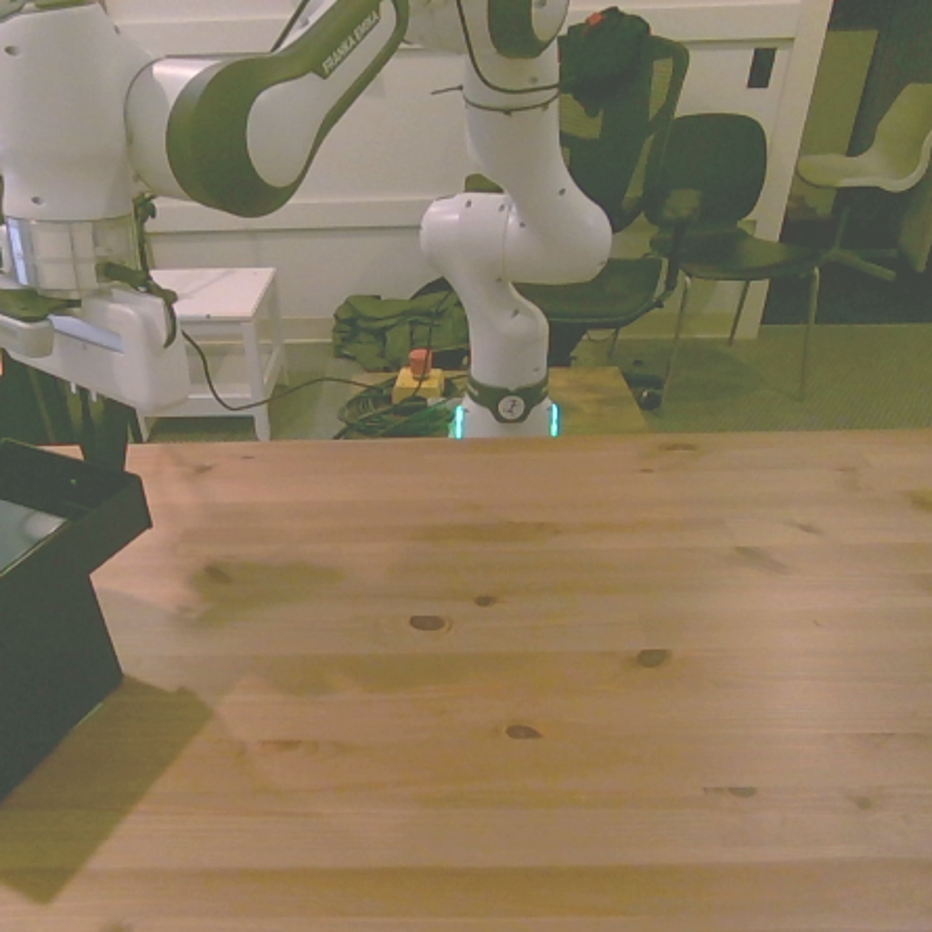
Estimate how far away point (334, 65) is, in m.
0.573
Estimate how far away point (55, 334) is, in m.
0.609
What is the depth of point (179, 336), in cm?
56.4
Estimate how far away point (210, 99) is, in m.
0.513
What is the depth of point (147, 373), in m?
0.554
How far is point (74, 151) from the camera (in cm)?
52.3
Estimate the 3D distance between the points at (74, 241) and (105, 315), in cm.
5.1
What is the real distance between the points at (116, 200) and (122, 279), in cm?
5.5
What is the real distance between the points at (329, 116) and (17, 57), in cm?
20.3
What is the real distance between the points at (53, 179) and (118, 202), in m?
0.044
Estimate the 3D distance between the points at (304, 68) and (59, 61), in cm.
15.5
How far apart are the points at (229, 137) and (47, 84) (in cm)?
11.3
